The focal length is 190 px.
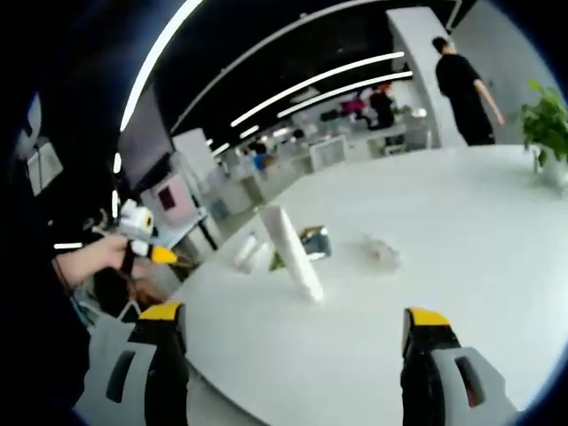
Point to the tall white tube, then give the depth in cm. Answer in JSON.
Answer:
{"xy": [291, 240], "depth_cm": 26.5}

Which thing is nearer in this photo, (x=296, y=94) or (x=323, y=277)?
(x=323, y=277)

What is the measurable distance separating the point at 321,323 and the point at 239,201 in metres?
3.806

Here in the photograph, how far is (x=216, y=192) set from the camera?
386.7cm

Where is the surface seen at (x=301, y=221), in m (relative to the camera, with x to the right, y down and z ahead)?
(0.021, -0.003, 0.640)

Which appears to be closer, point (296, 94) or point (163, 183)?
point (163, 183)

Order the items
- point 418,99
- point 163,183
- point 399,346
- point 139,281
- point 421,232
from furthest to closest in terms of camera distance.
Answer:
point 418,99 → point 139,281 → point 163,183 → point 421,232 → point 399,346

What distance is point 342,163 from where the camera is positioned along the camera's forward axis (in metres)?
1.992

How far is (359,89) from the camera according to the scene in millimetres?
3741

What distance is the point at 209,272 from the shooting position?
0.575 meters

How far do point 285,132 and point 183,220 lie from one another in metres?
4.828

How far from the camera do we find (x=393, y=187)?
587 millimetres

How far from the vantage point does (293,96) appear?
14.336 ft

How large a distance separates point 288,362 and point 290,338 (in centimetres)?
4.5

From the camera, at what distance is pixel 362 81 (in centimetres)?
362.1

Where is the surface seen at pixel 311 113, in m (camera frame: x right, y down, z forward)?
(0.455, -2.957, 4.489)

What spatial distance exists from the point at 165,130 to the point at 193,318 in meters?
0.635

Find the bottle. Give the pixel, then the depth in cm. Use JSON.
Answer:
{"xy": [246, 250], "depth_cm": 53.9}

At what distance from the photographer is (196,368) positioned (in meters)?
0.238

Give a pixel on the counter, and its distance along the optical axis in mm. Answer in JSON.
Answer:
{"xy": [418, 266], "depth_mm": 275}
